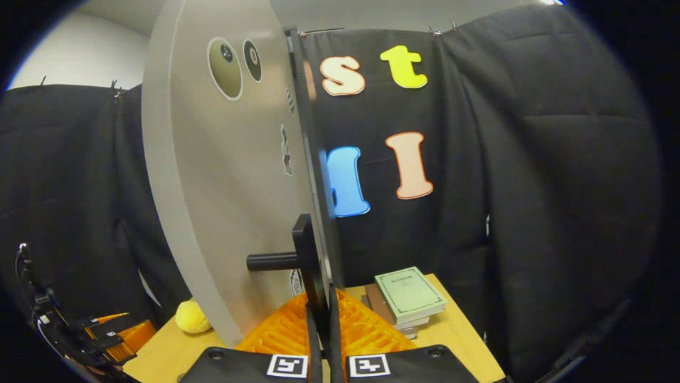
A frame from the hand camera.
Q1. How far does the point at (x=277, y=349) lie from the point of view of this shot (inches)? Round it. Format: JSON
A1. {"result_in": 3}

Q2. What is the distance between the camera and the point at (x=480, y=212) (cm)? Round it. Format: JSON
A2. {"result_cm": 85}

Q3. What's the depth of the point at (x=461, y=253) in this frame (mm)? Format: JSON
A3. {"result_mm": 906}

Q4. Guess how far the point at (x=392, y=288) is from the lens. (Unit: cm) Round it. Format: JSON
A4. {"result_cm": 71}

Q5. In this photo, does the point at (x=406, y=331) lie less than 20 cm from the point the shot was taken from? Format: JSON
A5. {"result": false}

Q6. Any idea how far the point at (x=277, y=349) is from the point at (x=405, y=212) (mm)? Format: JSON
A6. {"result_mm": 902}

